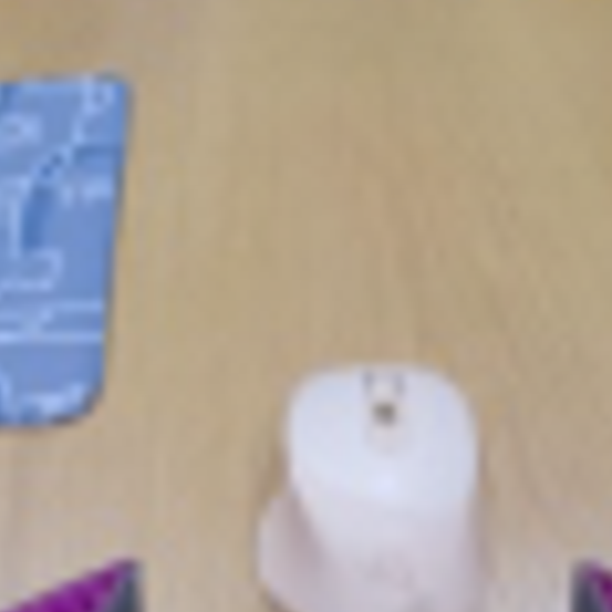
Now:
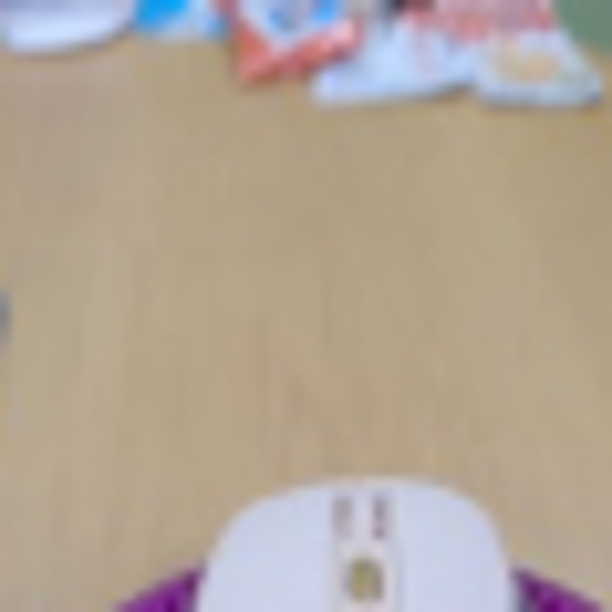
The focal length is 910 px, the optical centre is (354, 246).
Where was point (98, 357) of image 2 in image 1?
[208, 126]
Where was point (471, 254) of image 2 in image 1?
[500, 74]
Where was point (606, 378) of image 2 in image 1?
[602, 161]
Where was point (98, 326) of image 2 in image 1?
[207, 106]
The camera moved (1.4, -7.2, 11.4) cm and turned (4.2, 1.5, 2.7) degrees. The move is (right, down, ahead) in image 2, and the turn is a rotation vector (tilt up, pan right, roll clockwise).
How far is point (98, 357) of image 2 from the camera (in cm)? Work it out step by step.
Same point in image 1: (208, 126)
Lens distortion: too large to triangulate
Depth by eye ≈ 37.1 cm
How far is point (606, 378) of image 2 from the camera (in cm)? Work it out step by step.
Same point in image 1: (602, 161)
Lens distortion: too large to triangulate
Depth by eye ≈ 37.1 cm
